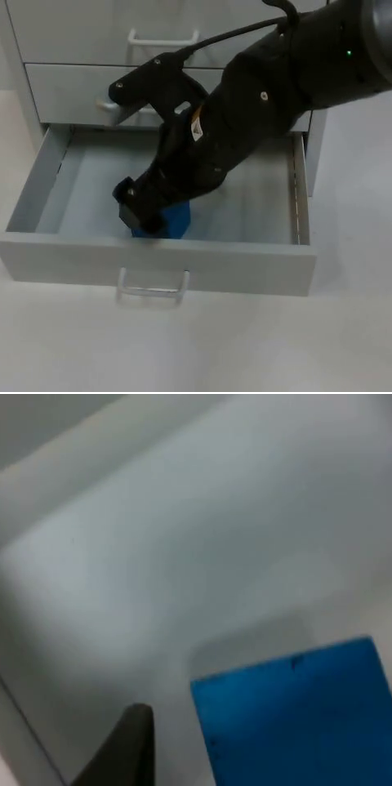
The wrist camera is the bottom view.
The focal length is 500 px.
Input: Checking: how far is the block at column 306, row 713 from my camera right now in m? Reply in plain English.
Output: Relative to the camera, the block at column 306, row 713 sits at a depth of 0.133 metres.
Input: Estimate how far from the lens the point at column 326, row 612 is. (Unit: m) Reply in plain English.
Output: In camera coordinates, the point at column 326, row 612 has a depth of 0.190 metres.
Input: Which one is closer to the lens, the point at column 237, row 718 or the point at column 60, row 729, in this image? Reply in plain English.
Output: Out of the point at column 237, row 718 and the point at column 60, row 729, closest to the camera is the point at column 237, row 718.
